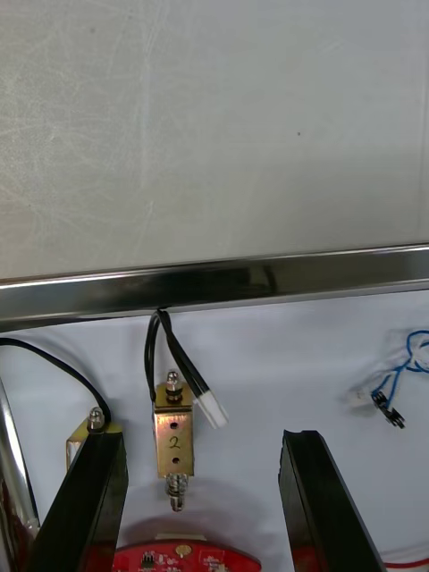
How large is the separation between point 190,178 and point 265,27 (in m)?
0.05

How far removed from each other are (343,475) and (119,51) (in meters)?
0.18

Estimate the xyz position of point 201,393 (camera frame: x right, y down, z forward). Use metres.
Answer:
(-0.002, 0.044, 0.133)

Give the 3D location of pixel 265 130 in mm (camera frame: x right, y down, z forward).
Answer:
(20, -50, 119)

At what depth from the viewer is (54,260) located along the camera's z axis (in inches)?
4.83

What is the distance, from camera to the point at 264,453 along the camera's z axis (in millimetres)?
145

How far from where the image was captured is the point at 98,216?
121mm

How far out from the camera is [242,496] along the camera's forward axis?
0.15m

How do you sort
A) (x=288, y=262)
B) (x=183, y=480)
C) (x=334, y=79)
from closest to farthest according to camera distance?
1. (x=288, y=262)
2. (x=334, y=79)
3. (x=183, y=480)

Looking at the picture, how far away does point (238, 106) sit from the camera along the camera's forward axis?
11.6 cm

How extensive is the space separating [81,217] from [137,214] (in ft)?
0.06

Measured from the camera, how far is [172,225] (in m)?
0.12

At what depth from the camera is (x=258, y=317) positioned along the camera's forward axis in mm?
131

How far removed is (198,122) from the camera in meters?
0.12

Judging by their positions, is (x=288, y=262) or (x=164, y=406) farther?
(x=164, y=406)

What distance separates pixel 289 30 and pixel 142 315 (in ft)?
0.35

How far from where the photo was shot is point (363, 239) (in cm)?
13.0

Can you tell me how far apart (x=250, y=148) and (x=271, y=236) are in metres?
0.03

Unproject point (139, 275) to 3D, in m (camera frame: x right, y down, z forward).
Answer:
(-0.018, 0.000, 0.094)

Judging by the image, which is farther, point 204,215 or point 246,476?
point 246,476

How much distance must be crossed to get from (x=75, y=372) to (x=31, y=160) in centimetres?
7.5

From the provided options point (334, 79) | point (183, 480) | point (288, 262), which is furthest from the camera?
point (183, 480)
